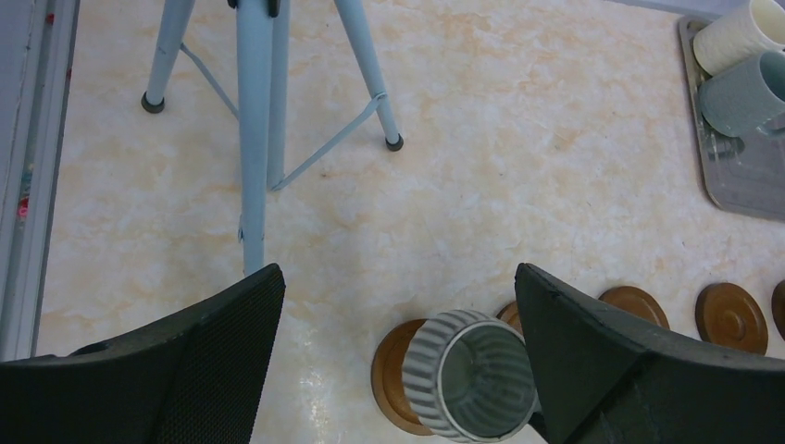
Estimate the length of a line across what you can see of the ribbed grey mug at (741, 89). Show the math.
True size ≈ 10.7 cm
Edge pixels: (741, 62), (741, 135)
Size in the image = 135 - 62 = 73 px
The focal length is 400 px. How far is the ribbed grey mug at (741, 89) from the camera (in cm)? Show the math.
Distance from the camera = focal length · true size / size in the image = 400 · 10.7 / 73 = 58.6 cm
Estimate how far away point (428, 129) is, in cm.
47.9
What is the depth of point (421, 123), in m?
0.479
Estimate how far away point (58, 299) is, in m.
0.335
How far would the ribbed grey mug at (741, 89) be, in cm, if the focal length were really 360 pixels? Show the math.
Distance from the camera = focal length · true size / size in the image = 360 · 10.7 / 73 = 52.8 cm
